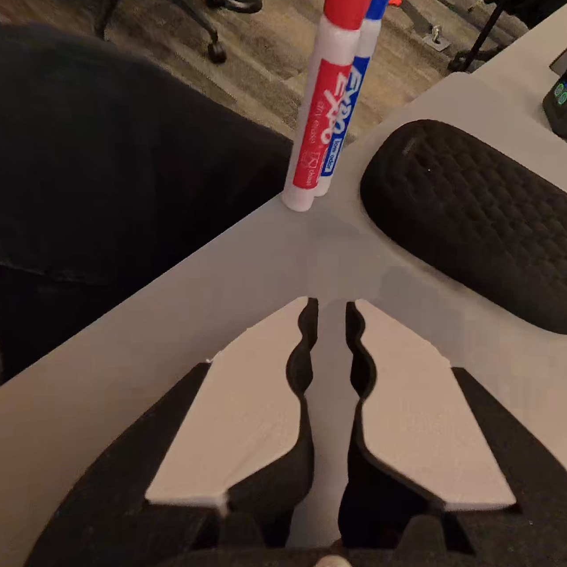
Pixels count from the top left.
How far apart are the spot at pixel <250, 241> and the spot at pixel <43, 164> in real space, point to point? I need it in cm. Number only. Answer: 14.1
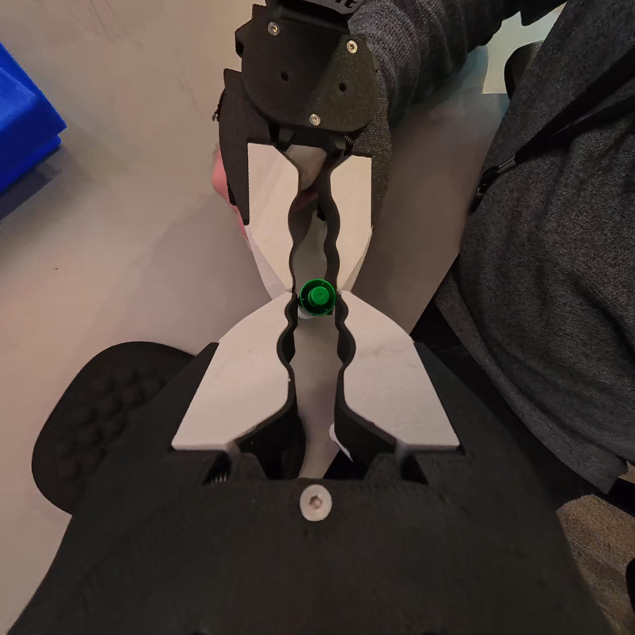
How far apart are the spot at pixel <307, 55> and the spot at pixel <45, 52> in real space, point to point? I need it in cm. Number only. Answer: 26.7
